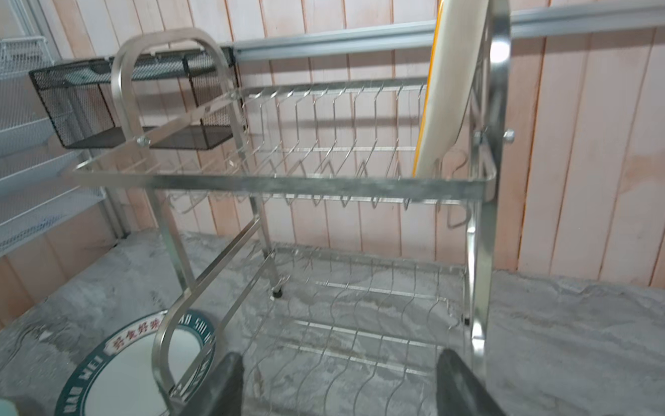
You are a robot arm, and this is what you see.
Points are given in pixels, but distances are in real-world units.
Estimate the distance that separates the spot at (414, 69) and the spot at (302, 36). No need to be exact.
The distance is about 18 centimetres.

What's the camera depth reading for the spot at (573, 3)? No need to be exact.
Depth: 41 centimetres.

Length of the straight line joining the spot at (526, 71) and the spot at (641, 241)? No need to be exact.
I'd say 31 centimetres.

Report the depth value at the spot at (302, 36). No need to be exact.
51 centimetres, roughly.

In the actual world, the spot at (317, 39) is how far from the spot at (573, 3)? No need to be exact.
~35 centimetres

